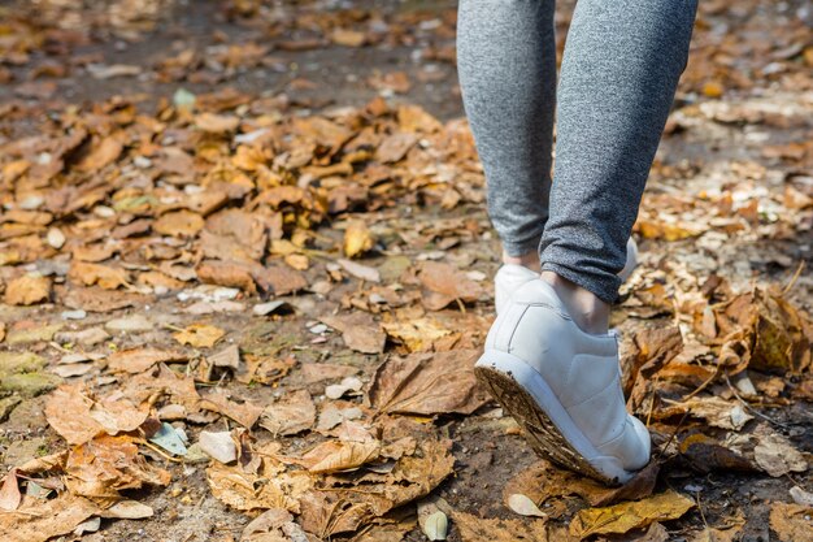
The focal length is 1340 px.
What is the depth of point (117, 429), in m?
1.189
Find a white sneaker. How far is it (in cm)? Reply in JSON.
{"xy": [562, 386], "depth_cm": 103.7}
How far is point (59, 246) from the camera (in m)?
1.633
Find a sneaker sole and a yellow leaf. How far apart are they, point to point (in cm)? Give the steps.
Sneaker sole: at (540, 415), depth ≈ 103.7 cm
Yellow leaf: at (630, 515), depth ≈ 110.1 cm
Difference across the image ≈ 12.0 cm
Depth difference = 110.1 - 103.7 = 6.4 cm
Straight-line distance = sqrt(difference across the image^2 + depth difference^2) = sqrt(12.0^2 + 6.4^2) = 13.6 cm
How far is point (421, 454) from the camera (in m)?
1.184
